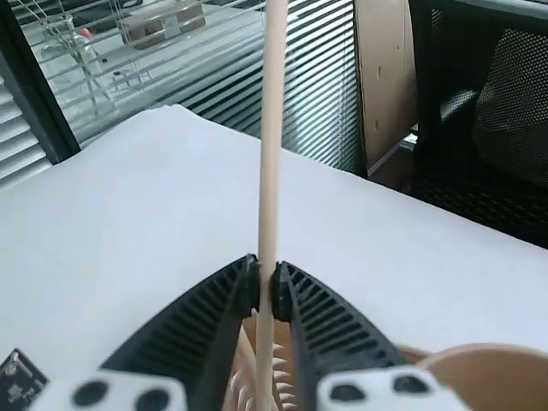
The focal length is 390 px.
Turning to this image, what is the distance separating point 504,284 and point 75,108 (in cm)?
59.7

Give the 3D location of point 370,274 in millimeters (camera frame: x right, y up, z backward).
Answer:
(96, -71, -370)

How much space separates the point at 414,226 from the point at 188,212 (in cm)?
25.4

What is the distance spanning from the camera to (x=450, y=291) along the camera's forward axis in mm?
348

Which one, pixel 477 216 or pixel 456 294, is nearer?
pixel 456 294

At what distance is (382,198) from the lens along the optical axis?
0.442 metres

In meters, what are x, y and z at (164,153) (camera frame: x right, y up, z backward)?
(-0.151, 0.066, -0.561)

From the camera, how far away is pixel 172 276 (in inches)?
15.60

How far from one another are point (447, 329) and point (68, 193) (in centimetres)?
47.1

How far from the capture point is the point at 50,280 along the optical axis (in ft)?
1.353

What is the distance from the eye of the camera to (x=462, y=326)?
12.73 inches

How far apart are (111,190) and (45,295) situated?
0.525ft

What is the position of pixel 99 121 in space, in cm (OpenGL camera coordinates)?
(-27.2, 12.6, -62.6)

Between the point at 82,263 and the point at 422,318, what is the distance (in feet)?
1.140

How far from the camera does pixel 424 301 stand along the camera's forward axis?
34.4cm

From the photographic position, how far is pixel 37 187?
53.4 centimetres

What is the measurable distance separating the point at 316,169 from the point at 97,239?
0.902ft

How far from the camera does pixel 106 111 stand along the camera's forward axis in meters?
0.628

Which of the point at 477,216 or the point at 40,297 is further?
the point at 477,216

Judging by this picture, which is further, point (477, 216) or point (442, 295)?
point (477, 216)

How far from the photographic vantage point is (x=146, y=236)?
1.451 ft
